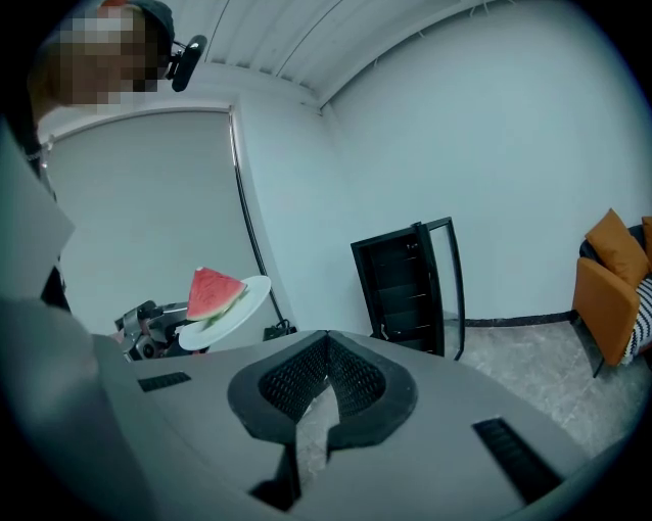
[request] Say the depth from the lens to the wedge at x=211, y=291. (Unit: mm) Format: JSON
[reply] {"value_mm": 177}
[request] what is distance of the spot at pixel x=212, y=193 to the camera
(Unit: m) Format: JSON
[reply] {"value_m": 0.914}
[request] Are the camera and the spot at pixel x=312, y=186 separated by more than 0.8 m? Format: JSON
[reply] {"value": true}
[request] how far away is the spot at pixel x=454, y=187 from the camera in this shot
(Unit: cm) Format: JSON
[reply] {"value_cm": 91.2}
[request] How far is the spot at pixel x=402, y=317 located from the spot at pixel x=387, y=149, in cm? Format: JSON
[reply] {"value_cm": 143.2}
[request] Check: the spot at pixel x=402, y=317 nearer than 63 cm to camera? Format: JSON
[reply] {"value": false}
